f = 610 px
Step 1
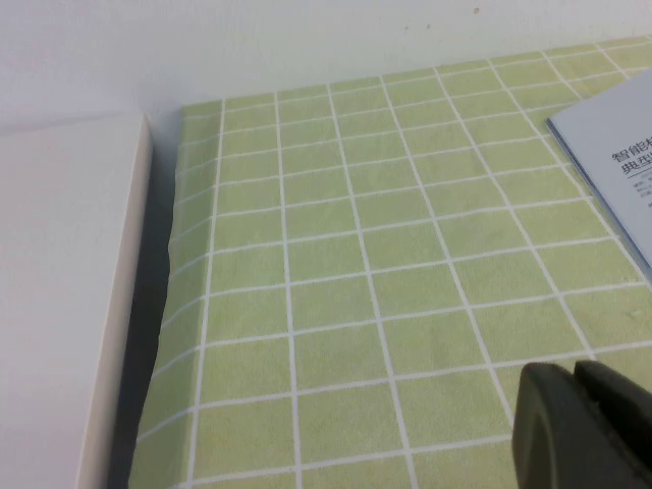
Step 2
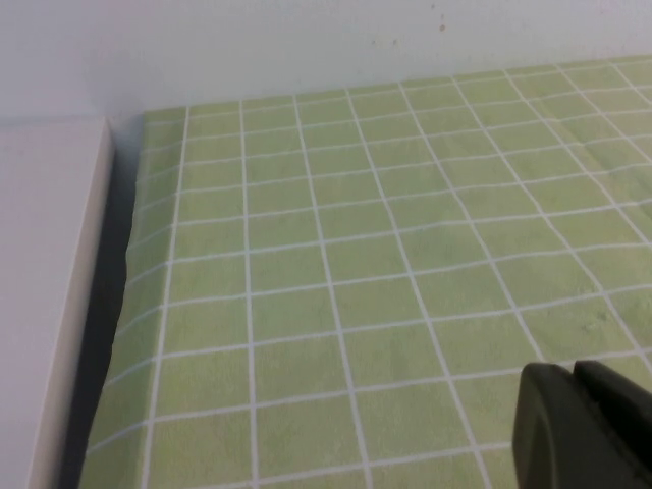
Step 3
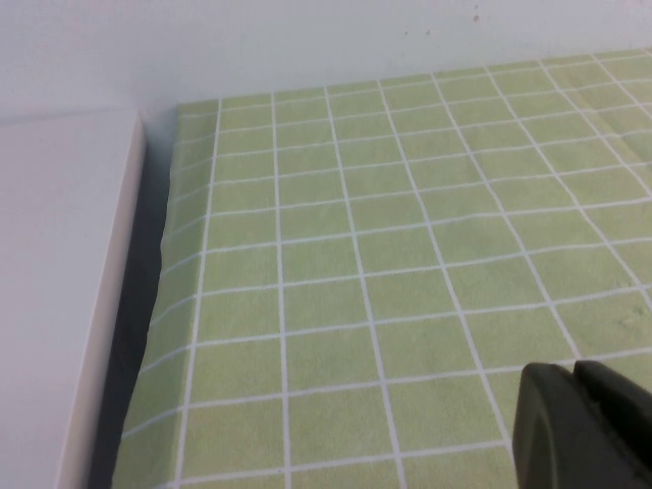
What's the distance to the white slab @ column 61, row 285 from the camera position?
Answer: The distance between the camera and the white slab @ column 61, row 285 comes out to 16.2 in.
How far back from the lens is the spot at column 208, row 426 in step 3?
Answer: The spot at column 208, row 426 in step 3 lies at roughly 12.3 in from the camera.
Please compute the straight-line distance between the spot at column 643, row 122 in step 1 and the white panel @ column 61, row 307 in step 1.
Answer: The distance separating the spot at column 643, row 122 in step 1 and the white panel @ column 61, row 307 in step 1 is roughly 17.4 in.
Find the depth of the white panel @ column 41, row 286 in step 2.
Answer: Looking through the camera, the white panel @ column 41, row 286 in step 2 is about 16.1 in away.
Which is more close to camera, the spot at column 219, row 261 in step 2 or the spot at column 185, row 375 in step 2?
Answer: Between the spot at column 219, row 261 in step 2 and the spot at column 185, row 375 in step 2, the lens is nearest to the spot at column 185, row 375 in step 2.
